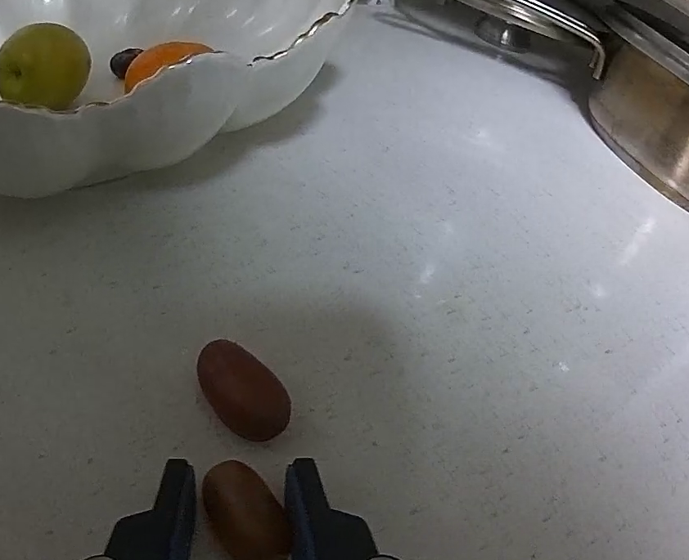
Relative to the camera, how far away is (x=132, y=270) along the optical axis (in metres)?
0.16

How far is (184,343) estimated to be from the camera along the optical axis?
148mm

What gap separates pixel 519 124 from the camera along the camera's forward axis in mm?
301

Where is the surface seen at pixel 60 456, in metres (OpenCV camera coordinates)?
(-0.076, 0.048, 0.115)

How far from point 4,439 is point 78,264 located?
0.07m

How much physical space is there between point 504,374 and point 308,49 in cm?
13.2

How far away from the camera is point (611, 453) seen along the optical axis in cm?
15.0

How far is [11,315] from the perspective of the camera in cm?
14.2

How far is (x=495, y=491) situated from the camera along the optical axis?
134mm

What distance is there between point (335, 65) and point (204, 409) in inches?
9.83

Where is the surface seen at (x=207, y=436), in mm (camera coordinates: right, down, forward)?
(-37, 43, 129)

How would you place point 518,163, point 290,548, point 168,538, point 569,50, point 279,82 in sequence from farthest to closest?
1. point 569,50
2. point 518,163
3. point 279,82
4. point 290,548
5. point 168,538

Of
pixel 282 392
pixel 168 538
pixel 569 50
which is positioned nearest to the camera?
pixel 168 538

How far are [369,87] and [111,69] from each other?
0.15 m

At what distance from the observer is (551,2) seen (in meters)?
0.43

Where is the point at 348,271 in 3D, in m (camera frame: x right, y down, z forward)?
(0.001, -0.003, 0.181)

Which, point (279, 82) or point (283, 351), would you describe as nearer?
point (283, 351)

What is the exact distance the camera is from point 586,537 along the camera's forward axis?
128 millimetres

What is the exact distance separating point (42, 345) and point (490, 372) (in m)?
0.15

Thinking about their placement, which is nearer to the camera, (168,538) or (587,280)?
(168,538)

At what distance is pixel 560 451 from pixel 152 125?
0.17 metres

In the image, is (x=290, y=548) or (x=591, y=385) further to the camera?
(x=591, y=385)

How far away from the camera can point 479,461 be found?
0.14m
